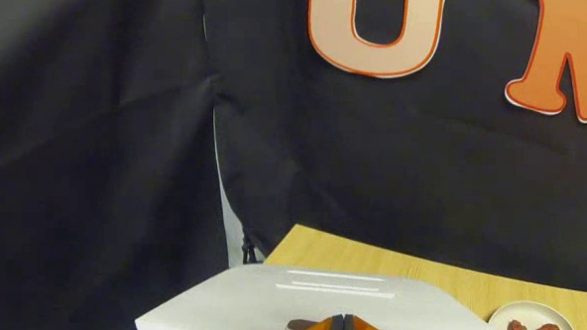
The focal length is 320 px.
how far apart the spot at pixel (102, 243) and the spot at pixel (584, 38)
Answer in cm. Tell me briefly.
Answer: Just about 111.3 cm.
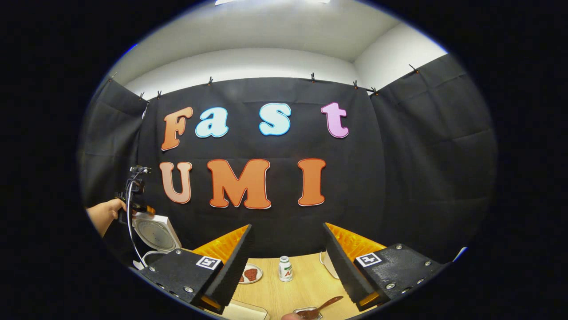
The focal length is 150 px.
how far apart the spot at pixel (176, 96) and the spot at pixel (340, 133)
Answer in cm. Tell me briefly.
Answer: Just about 133.3 cm.
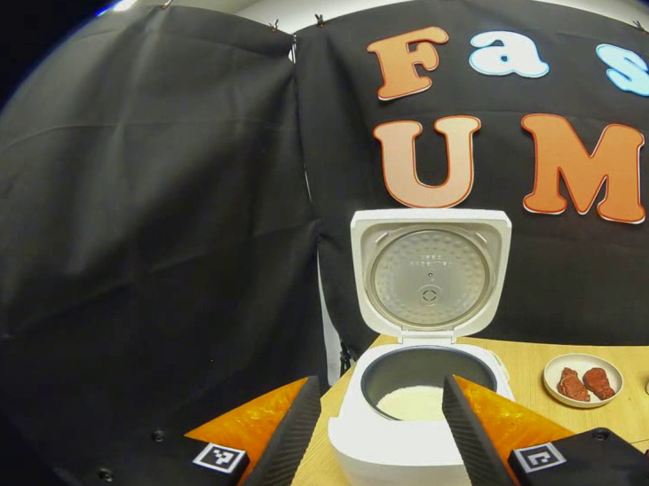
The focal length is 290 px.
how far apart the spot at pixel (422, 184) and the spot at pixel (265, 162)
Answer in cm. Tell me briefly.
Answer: Just about 50.7 cm.
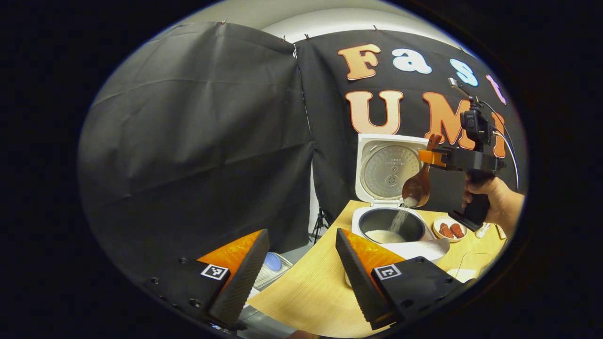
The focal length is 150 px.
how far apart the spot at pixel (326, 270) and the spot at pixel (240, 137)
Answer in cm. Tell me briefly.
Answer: Just about 64.5 cm.
